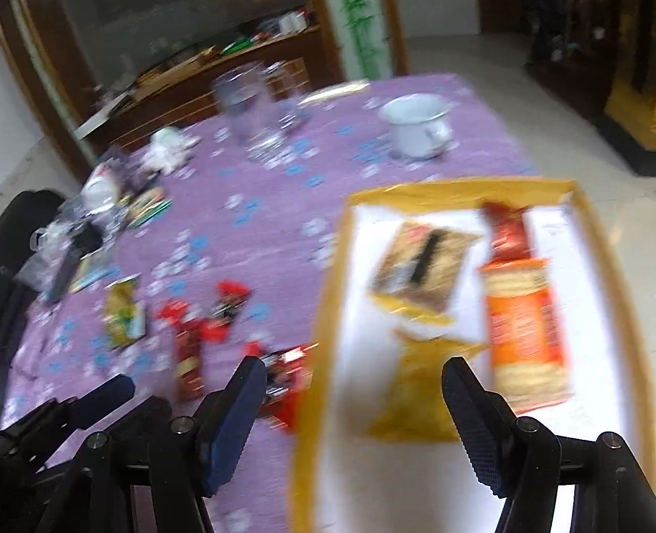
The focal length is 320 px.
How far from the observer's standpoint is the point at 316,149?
1.531 ft

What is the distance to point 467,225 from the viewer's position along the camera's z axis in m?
0.29

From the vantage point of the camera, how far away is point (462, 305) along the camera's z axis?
0.794 ft

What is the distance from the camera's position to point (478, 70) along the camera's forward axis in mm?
2412

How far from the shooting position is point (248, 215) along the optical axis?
0.41 m

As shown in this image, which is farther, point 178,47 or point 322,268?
point 178,47

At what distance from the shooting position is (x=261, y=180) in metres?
0.45

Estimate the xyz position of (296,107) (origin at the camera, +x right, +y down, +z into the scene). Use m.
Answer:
(-0.055, -0.259, 0.473)

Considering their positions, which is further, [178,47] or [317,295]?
[178,47]

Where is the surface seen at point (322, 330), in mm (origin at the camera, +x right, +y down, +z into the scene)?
(-4, 47, 233)

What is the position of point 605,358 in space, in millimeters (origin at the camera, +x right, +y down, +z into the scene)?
(212, 70, 168)

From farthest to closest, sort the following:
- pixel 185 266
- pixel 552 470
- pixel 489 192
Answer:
pixel 185 266 > pixel 489 192 > pixel 552 470

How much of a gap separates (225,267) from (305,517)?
0.895ft

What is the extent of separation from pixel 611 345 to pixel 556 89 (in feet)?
9.55

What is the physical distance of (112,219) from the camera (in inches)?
18.05

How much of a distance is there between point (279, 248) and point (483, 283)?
0.22 metres

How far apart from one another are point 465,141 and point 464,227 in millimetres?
185

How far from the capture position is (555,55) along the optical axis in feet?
6.43

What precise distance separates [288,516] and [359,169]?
1.278 ft

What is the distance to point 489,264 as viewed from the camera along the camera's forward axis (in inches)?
9.38

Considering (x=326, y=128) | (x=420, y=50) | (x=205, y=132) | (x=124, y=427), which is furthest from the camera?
(x=420, y=50)

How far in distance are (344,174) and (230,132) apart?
32.4 cm

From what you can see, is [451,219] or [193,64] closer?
[451,219]
